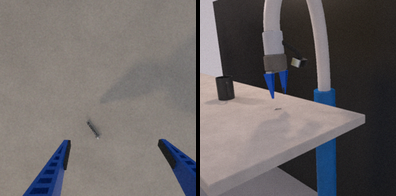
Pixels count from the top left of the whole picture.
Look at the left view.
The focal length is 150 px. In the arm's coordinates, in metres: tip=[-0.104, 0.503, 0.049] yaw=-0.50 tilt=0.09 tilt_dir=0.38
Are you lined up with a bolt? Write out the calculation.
Bolt: at (93, 131)
Where the gripper would land: (104, 115)
Offset right in the image ≈ -0.012 m
Offset up in the image ≈ -0.017 m
Image right, in the arm's axes = (cos(yaw), sin(yaw)) = (cos(-0.50), sin(-0.50)) = (0.878, -0.479)
Image up, in the arm's axes = (-sin(yaw), cos(yaw)) = (0.479, 0.878)
Move = offset right · image right + offset up · image up = -0.012 · (0.878, -0.479) + (-0.017) · (0.479, 0.878) = (-0.019, -0.009) m
Goal = tip + move = (-0.104, 0.503) + (-0.019, -0.009) = (-0.123, 0.494) m
Distance to move = √((-0.019)² + (-0.009)²) = 0.021 m
Lined up (within 0.02 m)? 0.021 ≥ 0.02, so no
